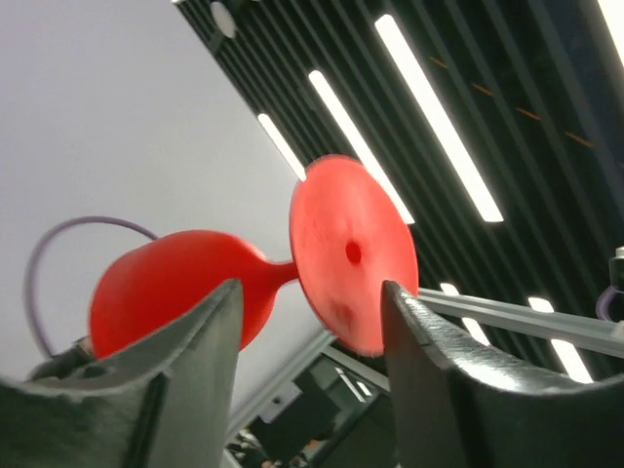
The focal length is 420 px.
* **additional distance point (5, 41) beyond point (309, 206) (millimetres):** 588
* **additional distance point (579, 232) beyond point (166, 201) (millimetres):** 948
* **additional distance point (575, 223) beyond point (40, 99) (millimetres):** 1023
* **depth at point (5, 44) (millimetres):** 736
